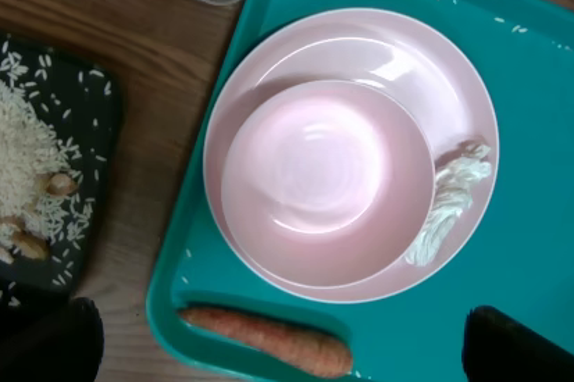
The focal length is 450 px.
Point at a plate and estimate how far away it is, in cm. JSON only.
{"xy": [371, 46], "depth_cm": 27.5}
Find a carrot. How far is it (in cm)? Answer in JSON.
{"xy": [298, 345], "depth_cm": 30.3}
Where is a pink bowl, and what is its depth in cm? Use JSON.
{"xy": [328, 175], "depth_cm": 29.3}
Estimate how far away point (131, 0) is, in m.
0.267
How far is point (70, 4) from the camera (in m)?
0.264
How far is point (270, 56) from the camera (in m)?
0.264
